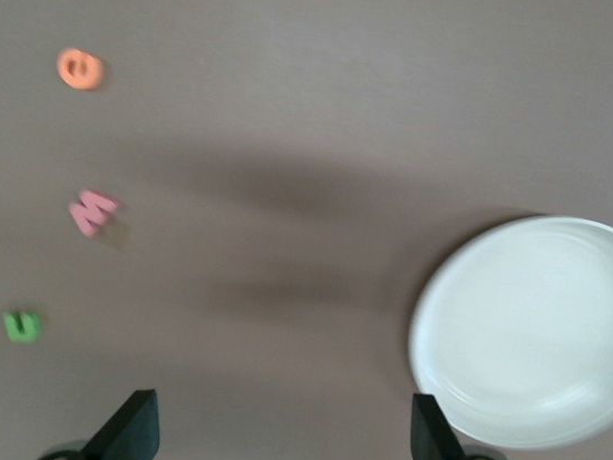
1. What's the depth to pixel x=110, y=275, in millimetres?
348 mm
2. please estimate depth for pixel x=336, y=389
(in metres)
0.365 m
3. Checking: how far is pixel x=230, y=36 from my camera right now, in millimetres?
302 mm
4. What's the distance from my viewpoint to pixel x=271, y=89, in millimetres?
310 mm
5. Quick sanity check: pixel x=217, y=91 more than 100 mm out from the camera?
yes
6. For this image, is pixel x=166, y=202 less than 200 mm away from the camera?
no
